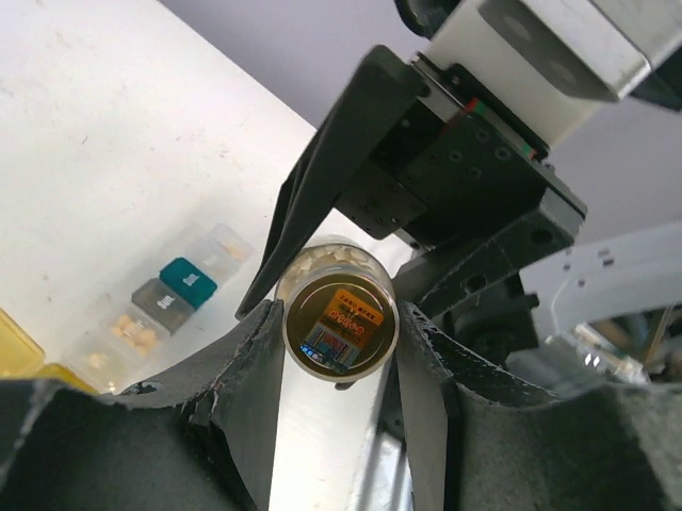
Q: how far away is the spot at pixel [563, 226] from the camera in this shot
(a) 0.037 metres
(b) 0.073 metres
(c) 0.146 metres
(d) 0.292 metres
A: (c) 0.146 metres
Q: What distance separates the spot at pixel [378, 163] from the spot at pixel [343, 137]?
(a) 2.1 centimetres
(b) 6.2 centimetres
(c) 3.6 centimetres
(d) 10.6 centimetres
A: (c) 3.6 centimetres
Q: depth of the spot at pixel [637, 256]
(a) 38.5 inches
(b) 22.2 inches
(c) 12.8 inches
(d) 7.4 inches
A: (c) 12.8 inches
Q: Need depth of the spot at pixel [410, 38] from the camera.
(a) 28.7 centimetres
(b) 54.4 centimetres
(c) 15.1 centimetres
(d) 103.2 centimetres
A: (b) 54.4 centimetres
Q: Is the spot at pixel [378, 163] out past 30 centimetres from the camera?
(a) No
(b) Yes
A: (a) No
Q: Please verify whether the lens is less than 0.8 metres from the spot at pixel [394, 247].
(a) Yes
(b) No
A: (a) Yes
